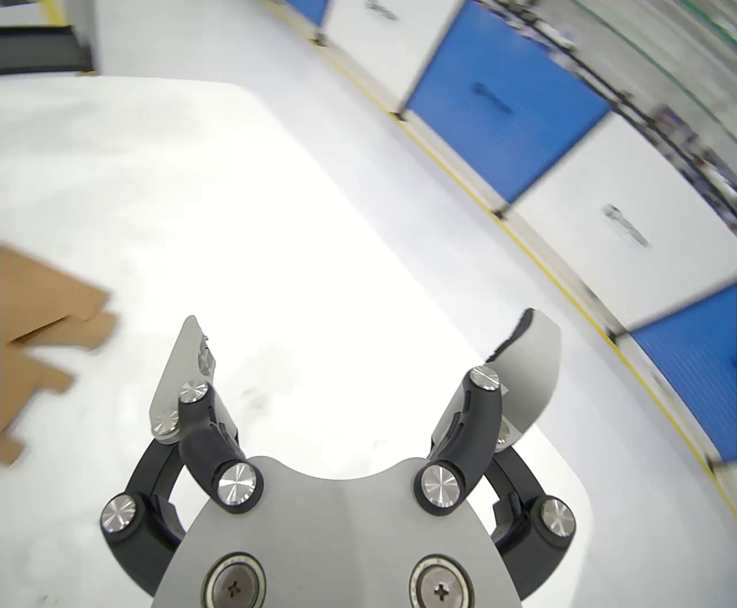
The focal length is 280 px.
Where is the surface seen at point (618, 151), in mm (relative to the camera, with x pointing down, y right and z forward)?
(-1081, 1934, 1816)

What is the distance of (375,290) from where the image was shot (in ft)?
1.372

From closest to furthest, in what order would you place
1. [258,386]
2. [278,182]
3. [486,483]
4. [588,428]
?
[258,386], [486,483], [278,182], [588,428]

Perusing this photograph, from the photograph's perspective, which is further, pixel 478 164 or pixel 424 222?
pixel 478 164

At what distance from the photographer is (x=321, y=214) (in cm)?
46.0

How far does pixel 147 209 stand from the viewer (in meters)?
0.332

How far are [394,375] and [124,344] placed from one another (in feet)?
0.934

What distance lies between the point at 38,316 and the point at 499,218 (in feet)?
9.573

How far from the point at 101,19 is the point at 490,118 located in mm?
3065

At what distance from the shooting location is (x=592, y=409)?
161.3 centimetres

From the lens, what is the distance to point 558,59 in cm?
191.2

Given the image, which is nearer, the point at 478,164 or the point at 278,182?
the point at 278,182

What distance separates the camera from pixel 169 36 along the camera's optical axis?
74.72 inches

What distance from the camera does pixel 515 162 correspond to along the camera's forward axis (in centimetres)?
237.7

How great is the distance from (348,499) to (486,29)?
3.289 meters

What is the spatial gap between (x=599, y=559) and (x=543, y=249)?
2.178 m

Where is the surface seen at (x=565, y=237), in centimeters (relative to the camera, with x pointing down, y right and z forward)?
(-54.6, 184.9, 229.3)

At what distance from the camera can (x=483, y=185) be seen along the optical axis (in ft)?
8.619

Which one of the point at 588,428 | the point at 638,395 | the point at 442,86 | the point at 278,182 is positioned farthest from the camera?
the point at 442,86

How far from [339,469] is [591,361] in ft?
7.734

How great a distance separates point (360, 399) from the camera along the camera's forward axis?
319 mm

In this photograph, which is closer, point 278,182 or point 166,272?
point 166,272

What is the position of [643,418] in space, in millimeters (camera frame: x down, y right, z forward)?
(827, 2063, 1776)
